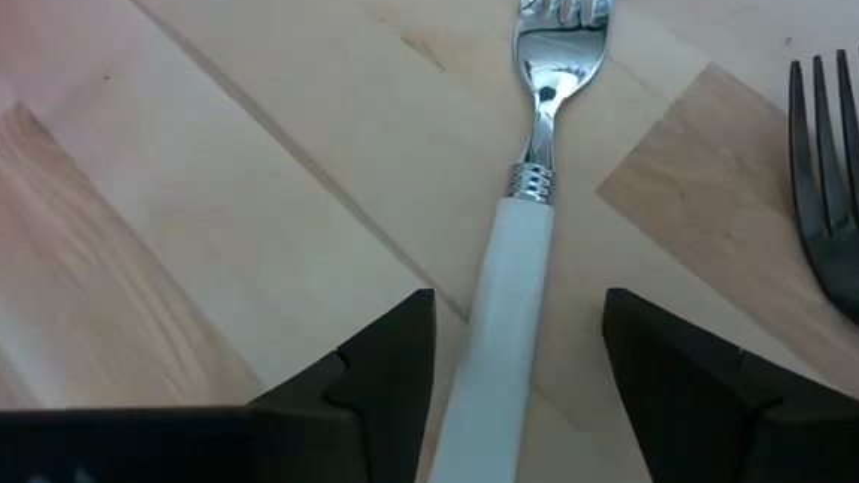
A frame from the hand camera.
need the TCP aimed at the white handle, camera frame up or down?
Down

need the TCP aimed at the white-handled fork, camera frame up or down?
Up

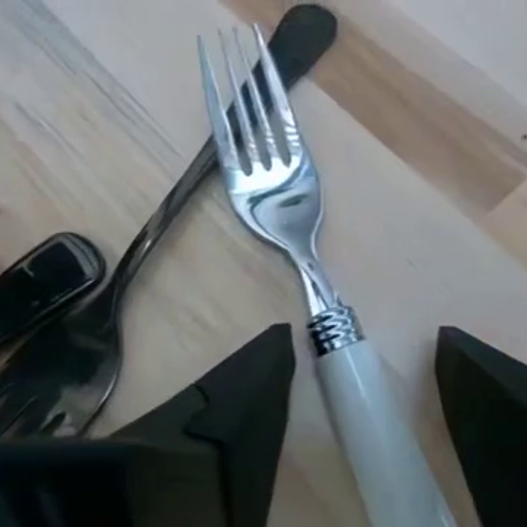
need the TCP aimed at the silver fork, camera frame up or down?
Up

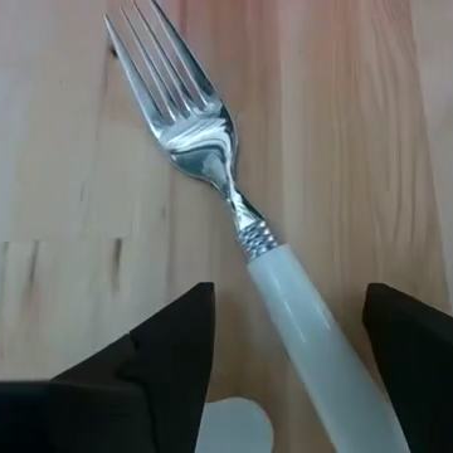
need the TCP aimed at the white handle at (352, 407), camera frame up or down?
Down

